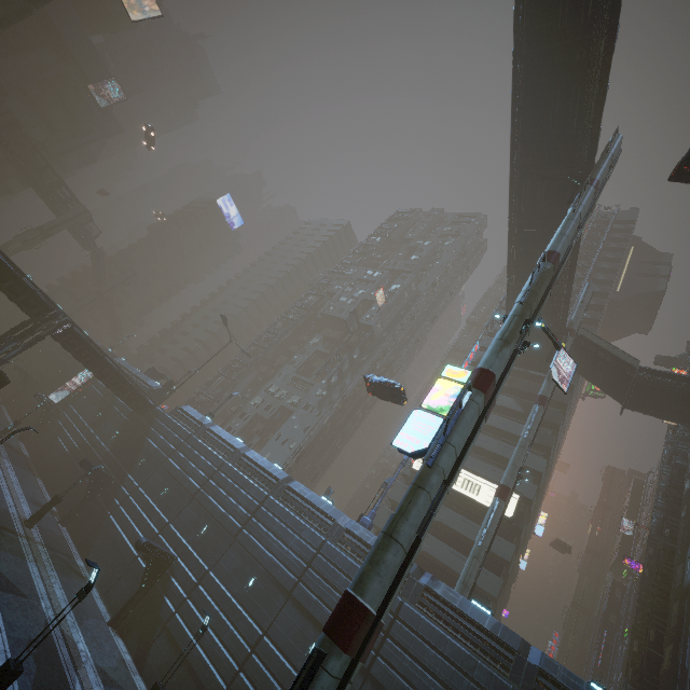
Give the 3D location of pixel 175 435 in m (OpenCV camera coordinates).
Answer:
(-16.93, 8.98, 34.41)

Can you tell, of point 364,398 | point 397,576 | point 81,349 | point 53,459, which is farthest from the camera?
point 364,398

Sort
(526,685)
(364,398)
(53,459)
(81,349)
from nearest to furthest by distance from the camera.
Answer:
(526,685) → (81,349) → (53,459) → (364,398)

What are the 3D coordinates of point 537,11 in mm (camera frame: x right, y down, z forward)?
(12089, -20961, 21672)

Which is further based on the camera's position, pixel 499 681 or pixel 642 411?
pixel 642 411

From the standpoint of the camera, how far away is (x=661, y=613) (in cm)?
2500

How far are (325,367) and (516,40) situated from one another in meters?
41.6

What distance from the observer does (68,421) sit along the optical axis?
4131 cm

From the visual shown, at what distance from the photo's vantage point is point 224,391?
56.0 metres

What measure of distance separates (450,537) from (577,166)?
3305cm

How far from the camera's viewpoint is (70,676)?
54.0 feet

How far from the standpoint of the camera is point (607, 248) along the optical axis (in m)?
55.1

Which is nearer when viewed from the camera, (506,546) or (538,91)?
(538,91)

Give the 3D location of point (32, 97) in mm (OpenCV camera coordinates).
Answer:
(-60162, -47693, 66500)

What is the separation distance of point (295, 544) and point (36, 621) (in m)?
13.8

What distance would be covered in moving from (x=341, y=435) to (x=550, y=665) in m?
39.3

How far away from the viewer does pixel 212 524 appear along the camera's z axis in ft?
86.6

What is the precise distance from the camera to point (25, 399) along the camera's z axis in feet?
157

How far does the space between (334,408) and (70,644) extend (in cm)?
3622

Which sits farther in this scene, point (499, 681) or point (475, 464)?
point (475, 464)

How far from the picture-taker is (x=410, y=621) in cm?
1873

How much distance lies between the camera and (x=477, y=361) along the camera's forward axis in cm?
4544

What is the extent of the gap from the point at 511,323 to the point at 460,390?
3915 mm
